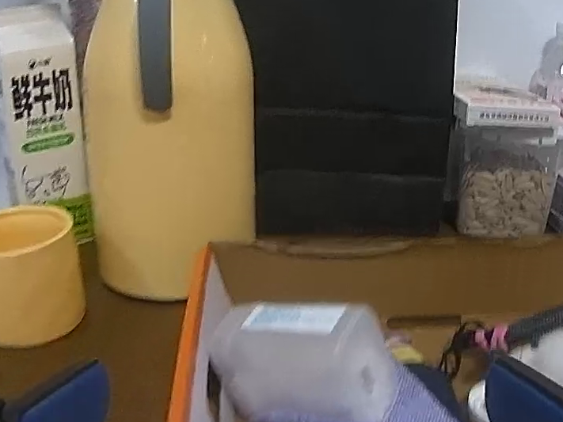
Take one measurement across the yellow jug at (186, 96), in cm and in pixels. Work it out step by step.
Physical size ~ 13.1 cm
Edges: (84, 98), (252, 96)
Apparent size = sqrt((252 - 84)**2 + (98 - 96)**2) = 168 px
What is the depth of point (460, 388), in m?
0.37
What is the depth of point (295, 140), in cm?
57.1
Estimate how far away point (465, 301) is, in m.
0.44
